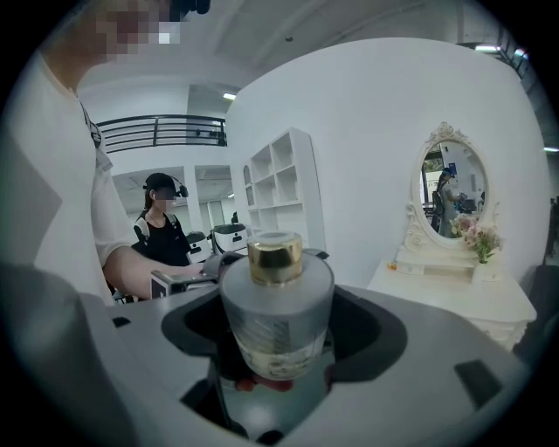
Do you see a bottle anywhere? Write 1 for yes and 0 for no.
1
From pixel (x=384, y=133), how far is pixel (x=228, y=161) (m)? Tell me briefly.
Best guess: 2.92 meters.
